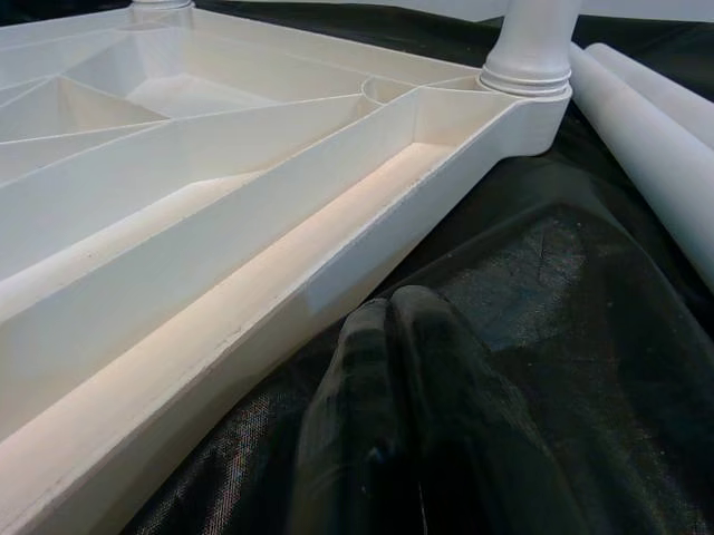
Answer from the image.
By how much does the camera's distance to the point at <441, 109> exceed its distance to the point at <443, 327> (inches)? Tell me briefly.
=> About 5.5 inches.
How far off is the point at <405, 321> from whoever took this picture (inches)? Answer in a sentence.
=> It's 3.0 inches away.
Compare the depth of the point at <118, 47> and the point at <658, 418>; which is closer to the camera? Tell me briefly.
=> the point at <658, 418>
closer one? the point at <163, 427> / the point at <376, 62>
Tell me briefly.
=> The point at <163, 427>, it seems.
